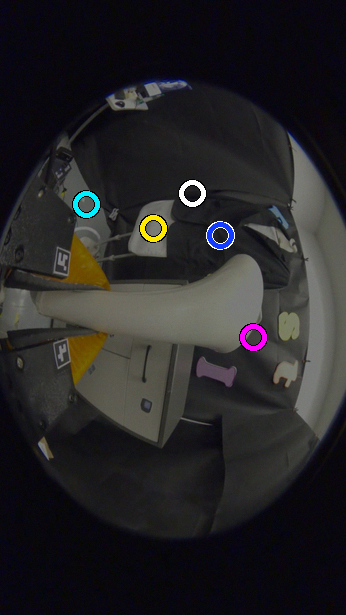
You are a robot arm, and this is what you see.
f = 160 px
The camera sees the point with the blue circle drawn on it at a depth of 52 centimetres.
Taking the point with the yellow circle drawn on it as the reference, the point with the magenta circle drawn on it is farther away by 21 centimetres.
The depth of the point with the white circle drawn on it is 61 centimetres.
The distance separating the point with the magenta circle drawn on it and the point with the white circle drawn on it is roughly 91 centimetres.
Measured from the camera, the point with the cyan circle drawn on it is 81 centimetres away.
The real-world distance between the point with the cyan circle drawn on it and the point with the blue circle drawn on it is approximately 119 centimetres.
